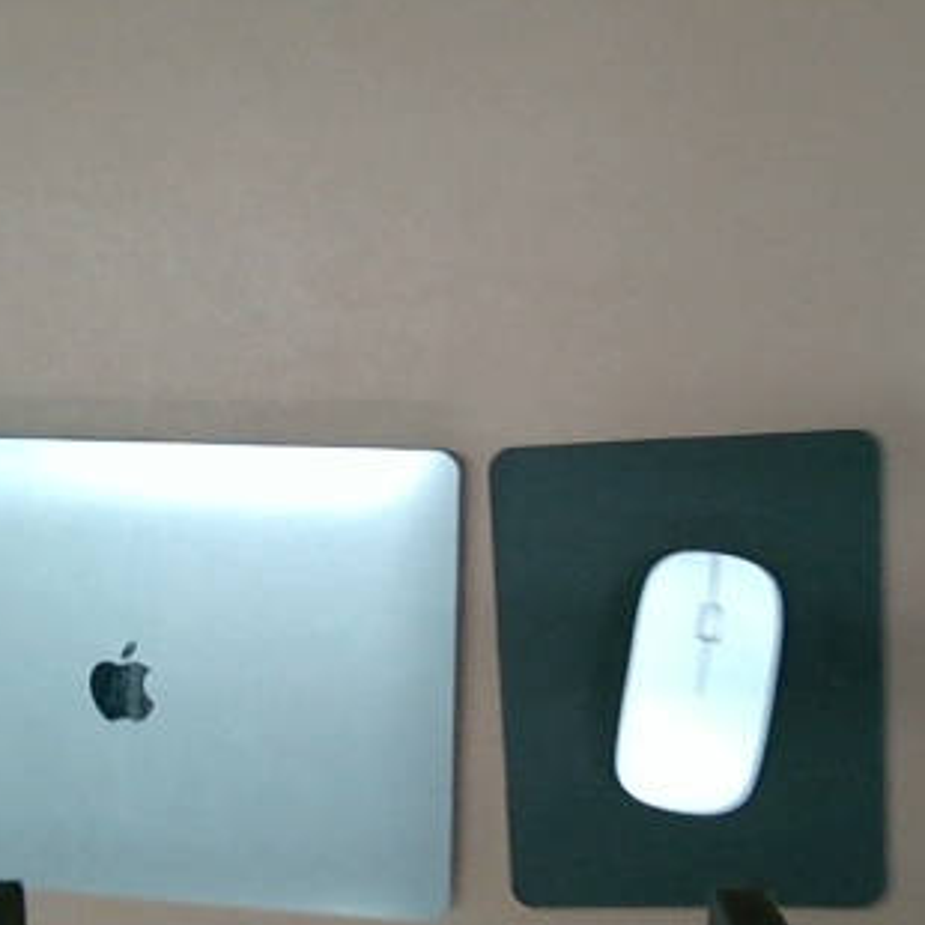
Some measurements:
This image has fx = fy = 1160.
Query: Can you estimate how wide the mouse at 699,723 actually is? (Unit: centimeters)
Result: around 6.1 cm
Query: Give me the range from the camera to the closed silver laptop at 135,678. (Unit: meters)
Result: around 0.522 m
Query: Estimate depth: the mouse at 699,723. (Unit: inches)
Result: around 19.0 in
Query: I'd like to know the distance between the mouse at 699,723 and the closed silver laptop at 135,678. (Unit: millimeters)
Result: around 249 mm
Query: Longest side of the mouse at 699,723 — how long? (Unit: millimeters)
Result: around 112 mm
